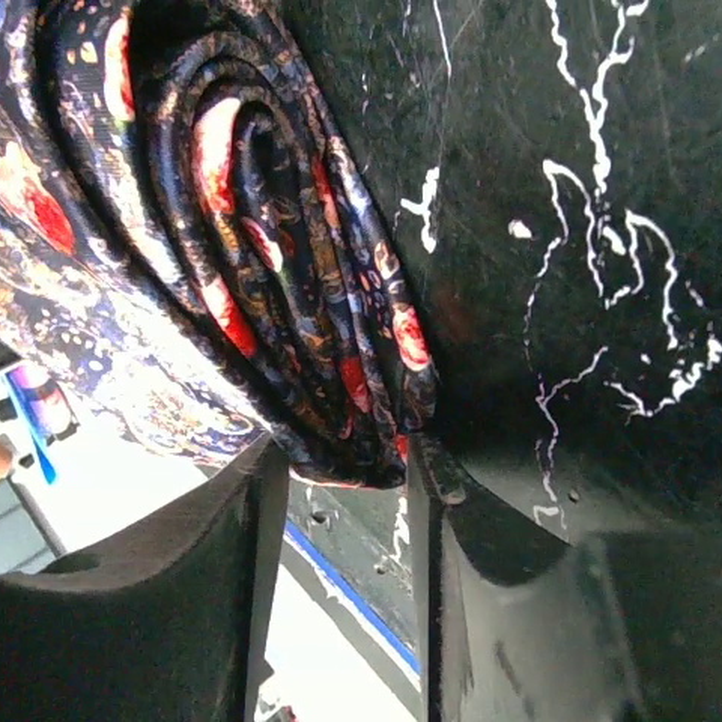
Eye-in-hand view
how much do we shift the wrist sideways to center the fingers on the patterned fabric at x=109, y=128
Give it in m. left by 0.031
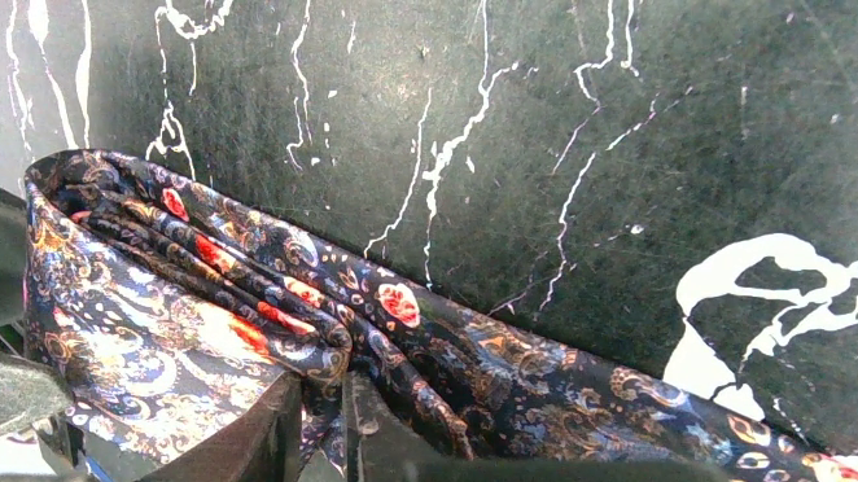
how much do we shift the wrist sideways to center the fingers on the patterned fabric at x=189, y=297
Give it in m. left by 0.031
